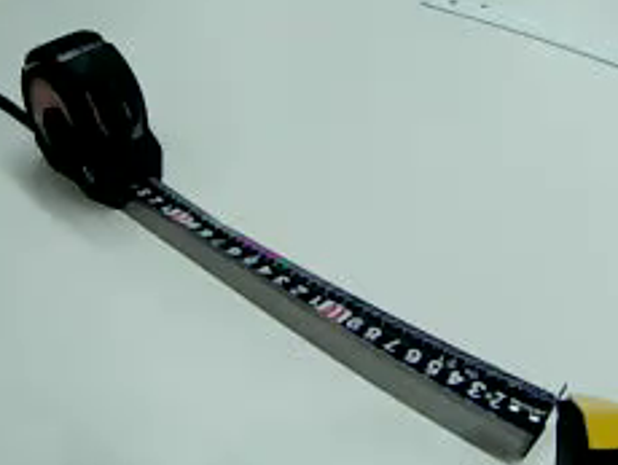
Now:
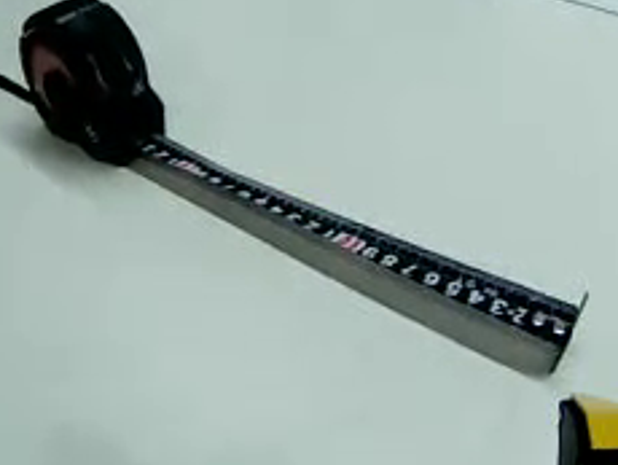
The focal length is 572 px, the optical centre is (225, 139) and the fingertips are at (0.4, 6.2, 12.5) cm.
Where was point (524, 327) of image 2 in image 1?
[500, 412]
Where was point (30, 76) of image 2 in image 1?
[30, 108]
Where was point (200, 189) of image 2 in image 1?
[191, 240]
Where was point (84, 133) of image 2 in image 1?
[81, 172]
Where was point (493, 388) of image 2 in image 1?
out of view
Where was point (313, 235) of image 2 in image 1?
[299, 300]
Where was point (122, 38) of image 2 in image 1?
[123, 82]
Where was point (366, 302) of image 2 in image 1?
[349, 374]
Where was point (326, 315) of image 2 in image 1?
[306, 384]
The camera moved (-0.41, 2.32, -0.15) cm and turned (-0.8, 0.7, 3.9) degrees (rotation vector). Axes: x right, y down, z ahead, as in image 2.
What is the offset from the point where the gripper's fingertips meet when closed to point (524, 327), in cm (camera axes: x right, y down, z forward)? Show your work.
Match in image 1: (500, 412)
Lens distortion: too large to triangulate
Estimated depth ≈ 18.2 cm
Right of the camera ≈ 11.0 cm
Down from the camera ≈ 6.9 cm
Offset = (right, down, depth) - fingertips = (11.0, 6.9, 18.2) - (0.4, 6.2, 12.5) = (10.6, 0.7, 5.7) cm
Is that point where the fingertips would close? no
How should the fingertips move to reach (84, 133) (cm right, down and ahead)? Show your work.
Match in image 1: (81, 172)
Lens distortion: small
With the camera's turn undone = (81, 172) rotated by (0.8, -0.7, -3.9) degrees = (76, 174)
Parallax in y = 174 - 133 = 41 px
Pixels from centre = 174 - 139 = 35 px
Depth = (focal length * move down - pixels from centre * move ahead) / parallax = (572 * 2.32 - 35 * (-0.15)) / 41 = (1327.04 - (-5.25)) / 41 = 1332.29 / 41 = 32.5 cm
Right of the camera = (x - centre x) * depth / focal length = (84 - 225) * 32.5 / 572 = -8.0 cm
Down from the camera = (y - centre y) * depth / focal length = (133 - 139) * 32.5 / 572 = -0.3 cm
Offset = (right, down, depth) - fingertips = (-8.0, -0.3, 32.5) - (0.4, 6.2, 12.5) = (-8.4, -6.5, 20.0) cm
Is that point where the fingertips would close? no
